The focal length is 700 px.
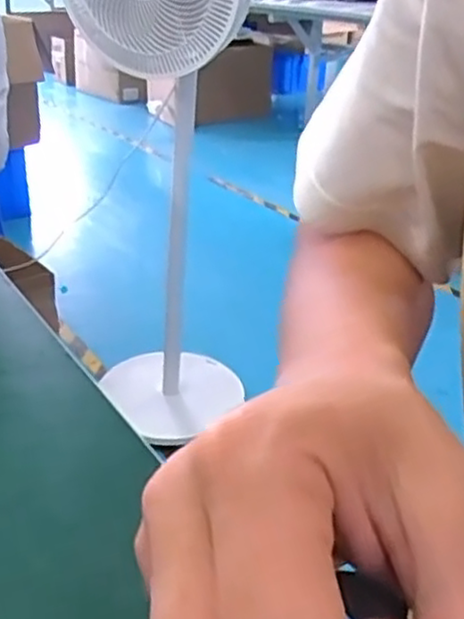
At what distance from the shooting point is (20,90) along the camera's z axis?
2246mm

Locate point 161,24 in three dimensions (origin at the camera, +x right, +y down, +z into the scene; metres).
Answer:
(-0.114, -0.467, 1.091)

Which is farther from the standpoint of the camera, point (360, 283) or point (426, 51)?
point (360, 283)

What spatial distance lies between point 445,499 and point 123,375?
1522 mm

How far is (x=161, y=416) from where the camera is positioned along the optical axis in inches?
60.56

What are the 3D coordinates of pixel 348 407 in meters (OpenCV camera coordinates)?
(0.025, 0.021, 0.158)

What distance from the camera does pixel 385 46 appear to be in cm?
28.3

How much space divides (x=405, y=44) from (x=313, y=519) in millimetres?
213

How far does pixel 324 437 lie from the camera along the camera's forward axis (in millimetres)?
149

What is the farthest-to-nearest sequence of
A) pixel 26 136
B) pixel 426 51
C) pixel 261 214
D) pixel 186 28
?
pixel 261 214
pixel 26 136
pixel 186 28
pixel 426 51

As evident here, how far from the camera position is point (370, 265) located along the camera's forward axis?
31.3 cm

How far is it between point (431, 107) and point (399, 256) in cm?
8.0

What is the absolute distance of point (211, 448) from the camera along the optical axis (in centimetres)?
14.5

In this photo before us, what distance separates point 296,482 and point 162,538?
33 millimetres

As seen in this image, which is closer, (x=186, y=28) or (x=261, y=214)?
(x=186, y=28)

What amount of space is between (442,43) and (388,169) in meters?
0.07

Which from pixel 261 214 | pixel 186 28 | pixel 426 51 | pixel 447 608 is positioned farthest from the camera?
pixel 261 214

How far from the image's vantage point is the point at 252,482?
135 mm

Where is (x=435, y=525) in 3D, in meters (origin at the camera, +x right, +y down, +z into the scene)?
(0.041, 0.044, 0.152)

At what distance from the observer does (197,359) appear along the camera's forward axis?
1.71 meters

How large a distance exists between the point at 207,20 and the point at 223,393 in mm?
864

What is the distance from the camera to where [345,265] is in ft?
1.03

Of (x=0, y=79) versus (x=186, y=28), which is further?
(x=0, y=79)
